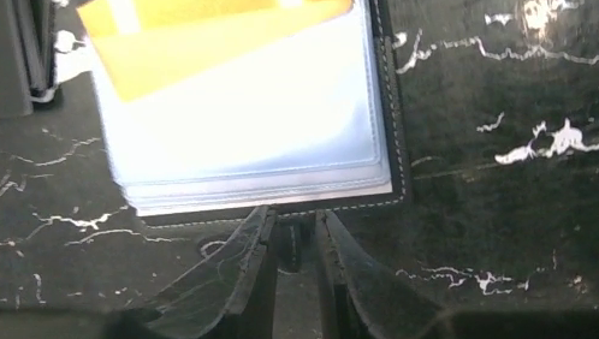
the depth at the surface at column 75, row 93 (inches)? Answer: 7.7
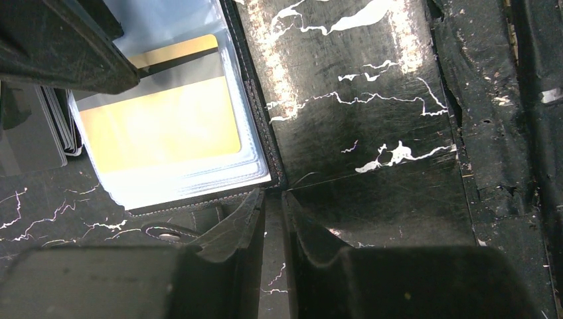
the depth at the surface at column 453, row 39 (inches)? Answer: 4.9
